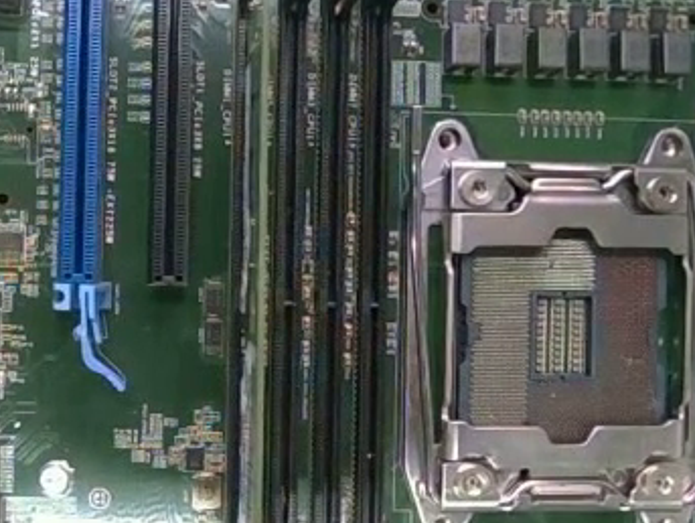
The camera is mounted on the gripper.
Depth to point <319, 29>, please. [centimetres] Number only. 19.5
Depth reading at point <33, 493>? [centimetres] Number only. 18.0
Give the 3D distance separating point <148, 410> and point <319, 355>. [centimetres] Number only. 4.3
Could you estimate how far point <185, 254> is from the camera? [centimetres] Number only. 18.6
